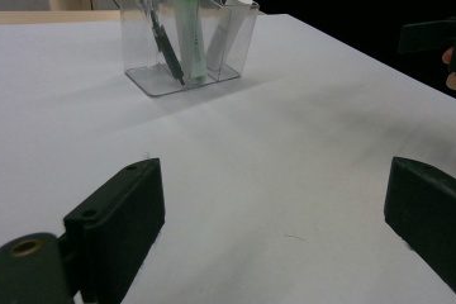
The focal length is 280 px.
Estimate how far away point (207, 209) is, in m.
0.188
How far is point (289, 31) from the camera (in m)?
0.551
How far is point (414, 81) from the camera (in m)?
0.501
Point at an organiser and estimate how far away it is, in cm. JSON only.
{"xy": [185, 36], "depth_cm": 24.9}
